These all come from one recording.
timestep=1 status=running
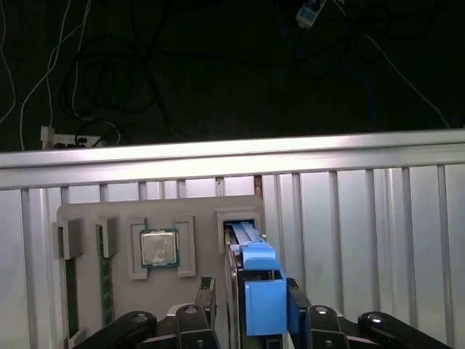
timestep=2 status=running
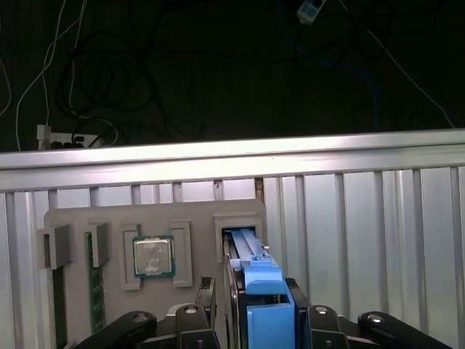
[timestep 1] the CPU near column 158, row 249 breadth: 0.035 meters.
